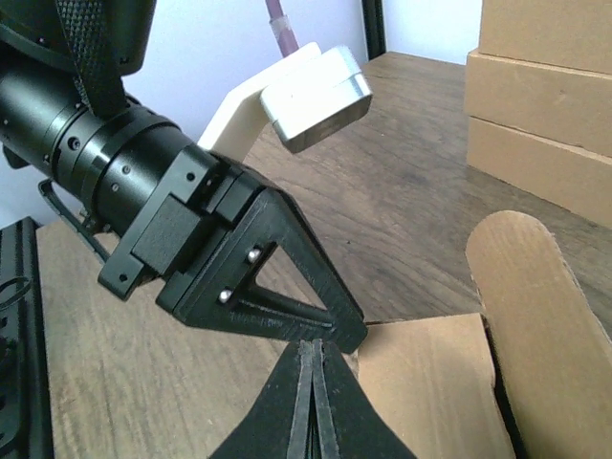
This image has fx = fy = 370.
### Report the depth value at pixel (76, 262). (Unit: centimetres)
The camera is separated from pixel (76, 262) by 46.6 centimetres.

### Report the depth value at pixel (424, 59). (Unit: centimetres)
The camera is separated from pixel (424, 59) by 68.0 centimetres.

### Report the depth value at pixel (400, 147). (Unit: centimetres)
The camera is separated from pixel (400, 147) by 48.6 centimetres.

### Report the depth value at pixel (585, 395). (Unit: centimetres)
The camera is separated from pixel (585, 395) by 10.4 centimetres.

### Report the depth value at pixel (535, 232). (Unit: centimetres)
The camera is separated from pixel (535, 232) by 14.2 centimetres.

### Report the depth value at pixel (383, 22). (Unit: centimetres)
The camera is separated from pixel (383, 22) by 76.6 centimetres.

